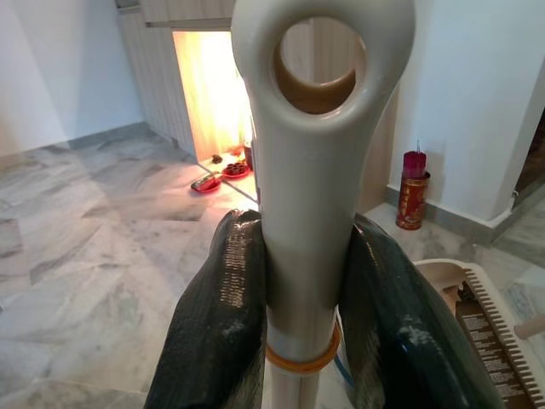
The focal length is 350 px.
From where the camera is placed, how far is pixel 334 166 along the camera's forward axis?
6.4cm

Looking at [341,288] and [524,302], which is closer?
[341,288]

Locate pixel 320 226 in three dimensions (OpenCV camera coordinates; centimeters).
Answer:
(0.9, 0.5, 7.1)

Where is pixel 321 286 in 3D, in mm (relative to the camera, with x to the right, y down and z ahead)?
(11, 20, 82)

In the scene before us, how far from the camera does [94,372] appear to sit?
91.6 centimetres

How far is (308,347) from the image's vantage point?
0.10 metres

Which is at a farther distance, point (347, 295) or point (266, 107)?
point (347, 295)

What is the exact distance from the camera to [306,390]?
4.72 inches

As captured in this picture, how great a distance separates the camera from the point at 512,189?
3.933 ft

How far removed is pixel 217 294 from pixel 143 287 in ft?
4.02

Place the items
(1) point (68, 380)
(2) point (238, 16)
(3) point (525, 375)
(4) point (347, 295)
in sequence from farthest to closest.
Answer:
(1) point (68, 380)
(3) point (525, 375)
(4) point (347, 295)
(2) point (238, 16)

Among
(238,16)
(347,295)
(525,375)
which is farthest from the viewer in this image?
(525,375)

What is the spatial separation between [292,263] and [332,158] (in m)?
0.03

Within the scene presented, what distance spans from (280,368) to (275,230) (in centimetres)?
5.3

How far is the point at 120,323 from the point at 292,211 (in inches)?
45.01

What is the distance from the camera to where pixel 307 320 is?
9.0cm

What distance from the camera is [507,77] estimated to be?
1.00m

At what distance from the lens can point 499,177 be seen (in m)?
1.13

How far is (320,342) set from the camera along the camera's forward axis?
0.10 metres

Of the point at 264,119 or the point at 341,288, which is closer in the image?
the point at 264,119

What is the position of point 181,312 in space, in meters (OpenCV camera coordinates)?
(-0.016, 0.019, 0.060)

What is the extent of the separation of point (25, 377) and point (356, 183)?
46.66 inches

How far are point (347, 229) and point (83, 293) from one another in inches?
51.66
